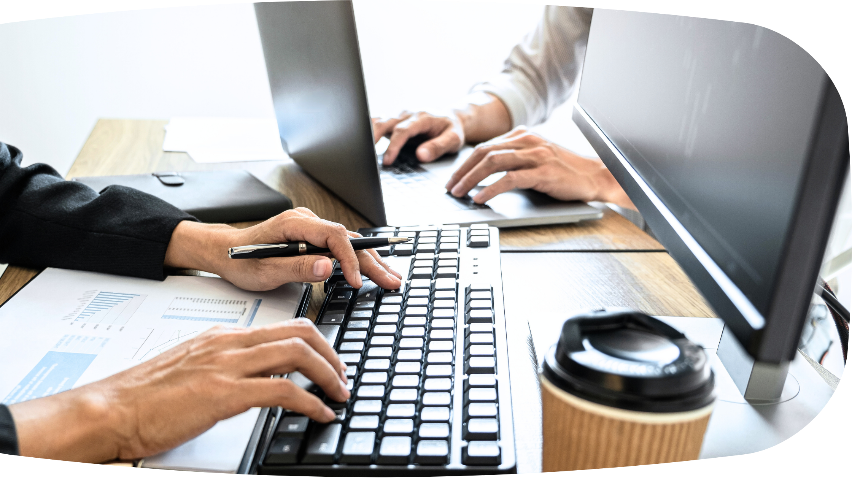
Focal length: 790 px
Give me the depth of the takeaway coffee cup.
[A] 75cm [B] 39cm
B
What's the straight distance from the takeaway coffee cup at pixel (623, 393) over to the black plastic cup lid at pixel (630, 362)?
[A] 4cm [B] 2cm
B
Estimate the camera's range to the black plastic cup lid.
[A] 40cm [B] 68cm
A
How far is point (784, 244) from where the picture was taken?
[A] 13cm [B] 19cm [C] 42cm [D] 28cm
C
Is point (688, 404) at a shallower depth than point (37, 377)?
[A] Yes [B] No
A
